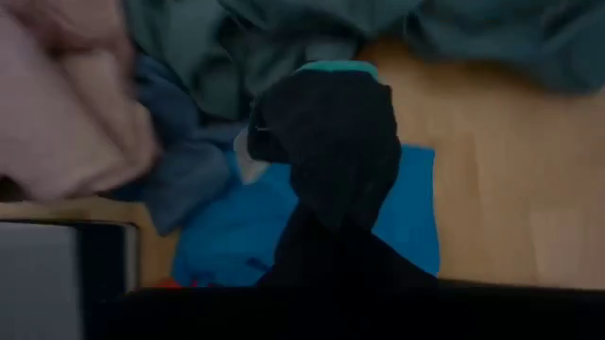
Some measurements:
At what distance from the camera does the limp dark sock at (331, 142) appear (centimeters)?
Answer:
10.4 cm
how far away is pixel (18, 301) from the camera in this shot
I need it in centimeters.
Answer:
18.5 cm
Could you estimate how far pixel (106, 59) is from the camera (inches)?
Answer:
9.6 in
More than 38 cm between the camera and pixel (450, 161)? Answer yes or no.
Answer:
no
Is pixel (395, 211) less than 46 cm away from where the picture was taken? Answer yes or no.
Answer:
yes
